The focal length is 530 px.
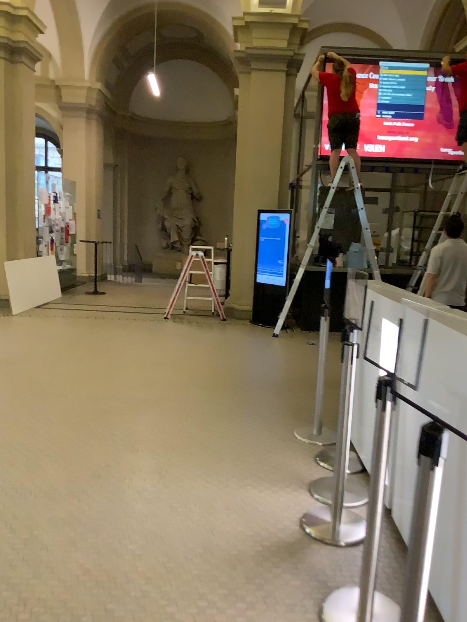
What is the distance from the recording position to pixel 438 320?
1.87 meters

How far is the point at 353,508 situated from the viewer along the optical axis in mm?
2932

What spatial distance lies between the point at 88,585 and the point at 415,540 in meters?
1.40

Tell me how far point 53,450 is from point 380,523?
2073mm

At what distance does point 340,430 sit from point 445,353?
1.70 m

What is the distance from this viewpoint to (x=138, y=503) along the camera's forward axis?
2847 mm

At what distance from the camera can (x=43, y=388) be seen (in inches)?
184

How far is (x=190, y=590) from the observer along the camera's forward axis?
220 centimetres

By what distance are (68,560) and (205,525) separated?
67 cm

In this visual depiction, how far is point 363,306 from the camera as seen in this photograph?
3.16m

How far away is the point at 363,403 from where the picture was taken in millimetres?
3492

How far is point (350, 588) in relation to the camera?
2.14 metres

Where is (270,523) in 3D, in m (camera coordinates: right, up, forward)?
(0.19, -1.09, 2.73)

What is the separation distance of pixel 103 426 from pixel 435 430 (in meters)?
2.91

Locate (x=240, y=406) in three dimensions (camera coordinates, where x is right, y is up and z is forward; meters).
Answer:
(0.06, -0.80, 4.48)

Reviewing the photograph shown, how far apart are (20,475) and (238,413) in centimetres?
176

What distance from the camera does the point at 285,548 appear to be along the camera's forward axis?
2.52 m

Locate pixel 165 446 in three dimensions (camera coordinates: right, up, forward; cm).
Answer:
(-46, -92, 360)
